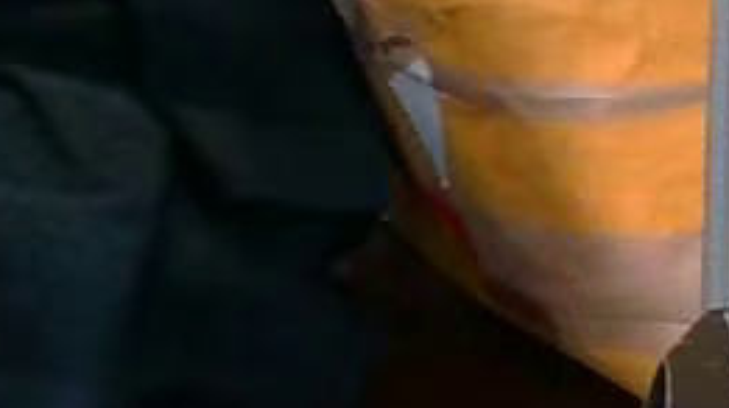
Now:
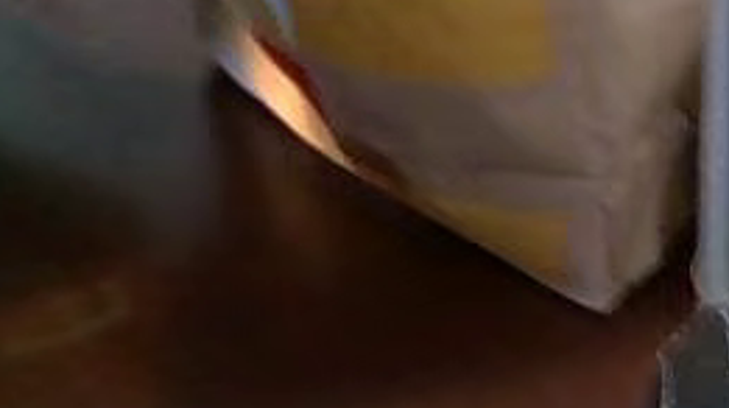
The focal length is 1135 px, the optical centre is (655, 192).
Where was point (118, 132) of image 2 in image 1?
hidden
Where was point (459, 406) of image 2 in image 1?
out of view
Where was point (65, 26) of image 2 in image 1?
hidden
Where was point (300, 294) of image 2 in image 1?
out of view
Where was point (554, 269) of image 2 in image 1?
out of view
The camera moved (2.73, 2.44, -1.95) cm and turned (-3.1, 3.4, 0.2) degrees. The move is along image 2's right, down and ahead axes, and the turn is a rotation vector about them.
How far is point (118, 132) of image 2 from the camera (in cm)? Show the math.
In image 1: hidden, so can't triangulate
Depth by eye ~ 36.9 cm
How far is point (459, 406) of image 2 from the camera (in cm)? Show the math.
In image 1: out of view, so can't triangulate
Depth by eye ~ 31.4 cm
